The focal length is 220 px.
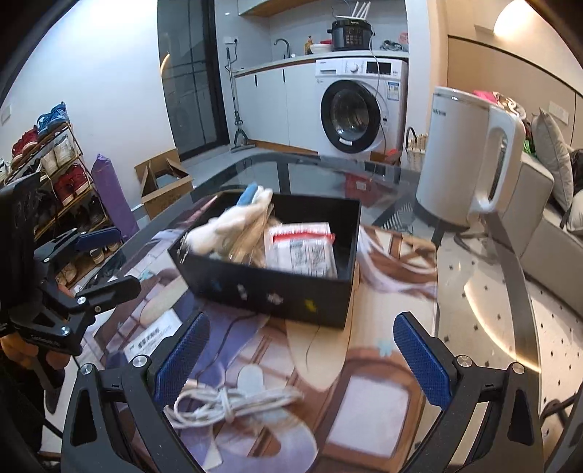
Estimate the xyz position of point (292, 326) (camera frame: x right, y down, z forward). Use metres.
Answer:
(-0.010, 0.073, 0.210)

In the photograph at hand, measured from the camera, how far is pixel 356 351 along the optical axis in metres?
0.19

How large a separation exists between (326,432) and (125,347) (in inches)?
9.17

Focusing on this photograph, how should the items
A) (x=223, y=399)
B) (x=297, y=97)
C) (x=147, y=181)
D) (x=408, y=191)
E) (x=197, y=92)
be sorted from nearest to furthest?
1. (x=223, y=399)
2. (x=408, y=191)
3. (x=147, y=181)
4. (x=297, y=97)
5. (x=197, y=92)

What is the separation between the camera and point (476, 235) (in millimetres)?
304

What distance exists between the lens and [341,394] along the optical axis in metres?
0.16

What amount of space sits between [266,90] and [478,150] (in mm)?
1983

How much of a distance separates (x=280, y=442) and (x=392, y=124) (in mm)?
1364

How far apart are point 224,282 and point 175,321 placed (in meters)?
0.09

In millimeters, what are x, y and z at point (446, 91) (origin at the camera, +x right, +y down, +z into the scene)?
(216, -241, 215)

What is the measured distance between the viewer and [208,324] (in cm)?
10.6

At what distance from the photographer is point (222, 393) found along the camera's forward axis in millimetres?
133

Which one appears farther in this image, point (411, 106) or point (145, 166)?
point (145, 166)

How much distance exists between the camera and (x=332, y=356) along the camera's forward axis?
0.605 ft

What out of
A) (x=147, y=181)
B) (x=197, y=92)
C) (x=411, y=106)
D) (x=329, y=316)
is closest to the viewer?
(x=329, y=316)

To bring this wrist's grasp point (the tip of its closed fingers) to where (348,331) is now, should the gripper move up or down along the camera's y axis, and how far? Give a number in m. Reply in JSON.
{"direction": "down", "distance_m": 0.040}

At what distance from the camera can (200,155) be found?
203.5 cm

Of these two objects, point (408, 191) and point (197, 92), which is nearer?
point (408, 191)

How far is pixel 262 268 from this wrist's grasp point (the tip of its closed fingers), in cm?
5.7

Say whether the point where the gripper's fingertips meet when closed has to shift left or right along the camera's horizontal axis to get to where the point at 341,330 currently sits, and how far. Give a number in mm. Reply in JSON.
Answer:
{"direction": "right", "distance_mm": 36}

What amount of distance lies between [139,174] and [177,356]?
5.253ft

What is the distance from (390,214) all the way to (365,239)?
9.7 centimetres

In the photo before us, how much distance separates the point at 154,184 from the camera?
1.08 metres

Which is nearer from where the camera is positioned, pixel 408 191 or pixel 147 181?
pixel 408 191

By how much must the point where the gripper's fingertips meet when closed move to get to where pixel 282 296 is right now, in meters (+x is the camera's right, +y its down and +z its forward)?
(-0.018, 0.001, 0.059)

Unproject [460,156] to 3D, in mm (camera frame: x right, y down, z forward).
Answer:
(243, -147, 257)

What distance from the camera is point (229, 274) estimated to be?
0.19 m
